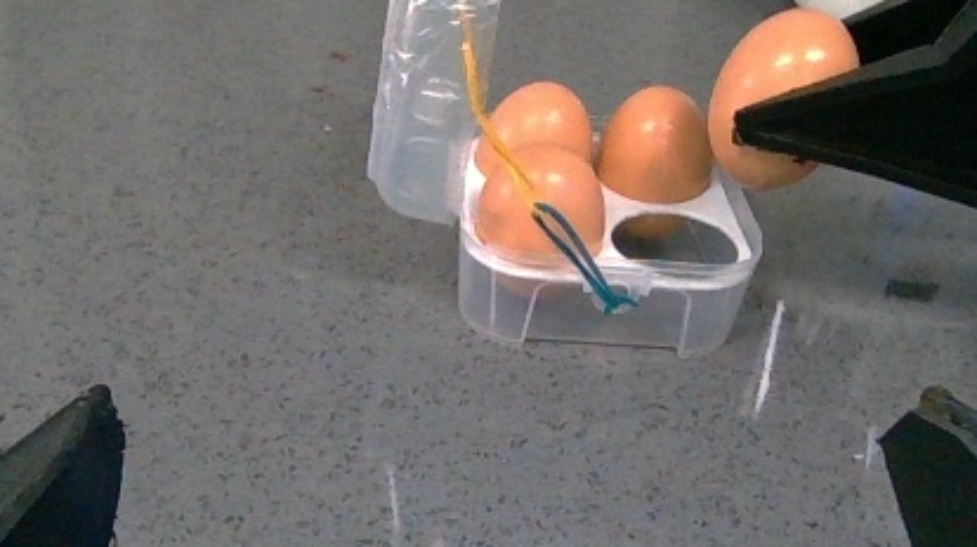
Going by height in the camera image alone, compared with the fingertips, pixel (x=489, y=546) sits lower.
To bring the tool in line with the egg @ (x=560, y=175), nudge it right.
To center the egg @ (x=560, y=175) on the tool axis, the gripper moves 4 centimeters right and 7 centimeters down.
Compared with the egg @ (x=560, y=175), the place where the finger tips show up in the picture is lower.
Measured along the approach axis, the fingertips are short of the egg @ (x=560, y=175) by 19 centimeters.
